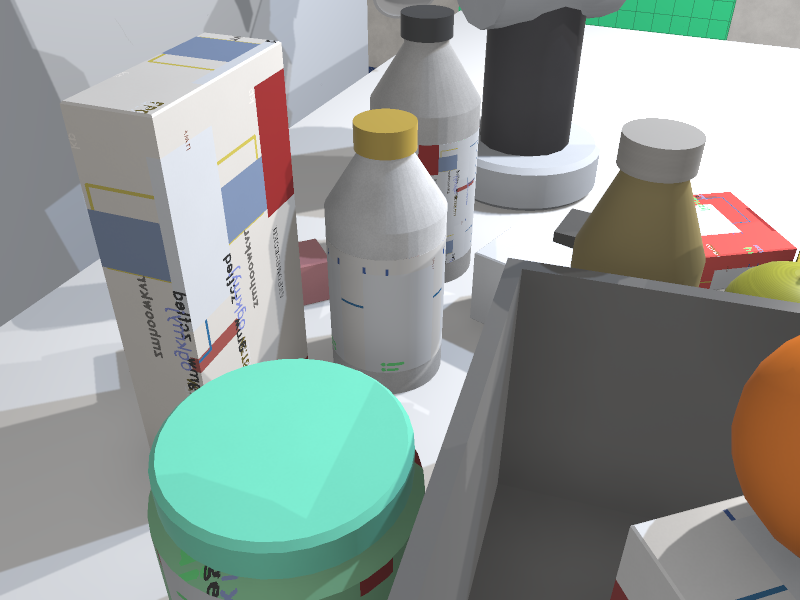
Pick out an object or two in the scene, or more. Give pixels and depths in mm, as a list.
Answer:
- bottle (386, 255): 352 mm
- jar (284, 486): 212 mm

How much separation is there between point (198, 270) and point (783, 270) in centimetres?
28.7

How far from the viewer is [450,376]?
1.358ft

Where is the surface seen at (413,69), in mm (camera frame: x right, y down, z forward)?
(8, -129, 422)

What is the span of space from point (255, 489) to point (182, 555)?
28mm

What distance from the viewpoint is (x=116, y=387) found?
40.5 centimetres

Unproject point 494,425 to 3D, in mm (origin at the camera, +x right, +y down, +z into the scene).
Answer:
(35, 47, 281)

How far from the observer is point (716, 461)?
30.4 centimetres

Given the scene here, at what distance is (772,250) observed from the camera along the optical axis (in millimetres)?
474

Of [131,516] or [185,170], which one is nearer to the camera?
[185,170]

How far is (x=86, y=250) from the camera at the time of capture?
70.7cm

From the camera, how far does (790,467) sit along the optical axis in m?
0.194

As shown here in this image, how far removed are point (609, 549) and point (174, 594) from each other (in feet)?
0.599

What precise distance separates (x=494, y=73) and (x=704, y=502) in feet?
1.134

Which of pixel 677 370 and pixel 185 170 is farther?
pixel 677 370

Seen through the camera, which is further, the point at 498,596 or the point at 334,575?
the point at 498,596

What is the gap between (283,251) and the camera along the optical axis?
34.9cm

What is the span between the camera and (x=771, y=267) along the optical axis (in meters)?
0.388
